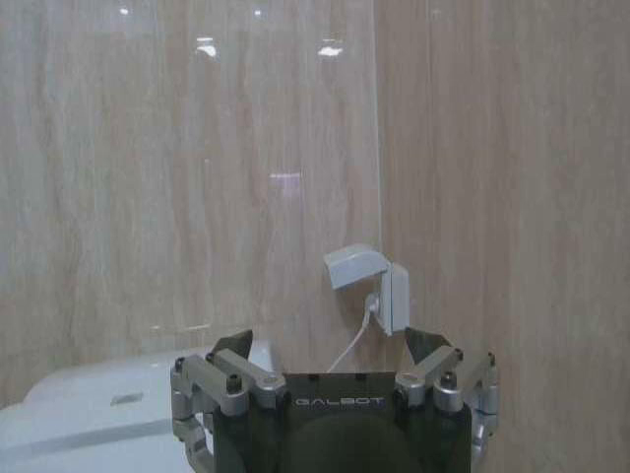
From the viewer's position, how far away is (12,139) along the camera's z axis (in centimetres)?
63.7

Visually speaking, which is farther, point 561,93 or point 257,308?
point 257,308

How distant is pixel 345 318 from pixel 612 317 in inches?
20.91

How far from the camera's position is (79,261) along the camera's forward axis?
663 millimetres

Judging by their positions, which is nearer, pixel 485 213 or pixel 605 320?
pixel 605 320

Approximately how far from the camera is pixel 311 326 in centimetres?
73.8

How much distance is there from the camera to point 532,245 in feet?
1.078

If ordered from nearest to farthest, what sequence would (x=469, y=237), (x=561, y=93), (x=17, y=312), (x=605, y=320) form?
(x=605, y=320)
(x=561, y=93)
(x=469, y=237)
(x=17, y=312)

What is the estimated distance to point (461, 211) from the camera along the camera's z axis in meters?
0.445

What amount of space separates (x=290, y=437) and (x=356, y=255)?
0.512 metres

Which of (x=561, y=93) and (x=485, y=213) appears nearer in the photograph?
(x=561, y=93)

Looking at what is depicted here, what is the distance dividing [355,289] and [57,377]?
58.3cm

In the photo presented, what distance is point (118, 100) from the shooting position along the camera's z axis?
25.95 inches

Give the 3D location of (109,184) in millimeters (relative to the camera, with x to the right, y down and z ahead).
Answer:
(-438, -88, 665)

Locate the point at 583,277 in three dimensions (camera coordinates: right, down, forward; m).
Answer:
(0.234, 0.024, 0.276)

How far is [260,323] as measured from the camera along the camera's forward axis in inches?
28.51

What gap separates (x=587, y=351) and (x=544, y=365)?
5.0 cm

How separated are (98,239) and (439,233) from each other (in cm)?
67.6

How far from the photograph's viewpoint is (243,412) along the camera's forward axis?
126mm

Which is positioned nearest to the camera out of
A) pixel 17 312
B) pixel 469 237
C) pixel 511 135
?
pixel 511 135

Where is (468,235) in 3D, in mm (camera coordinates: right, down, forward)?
(206, -6, 433)

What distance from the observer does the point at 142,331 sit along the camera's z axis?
0.689 meters

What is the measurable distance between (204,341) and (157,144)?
1.100 feet
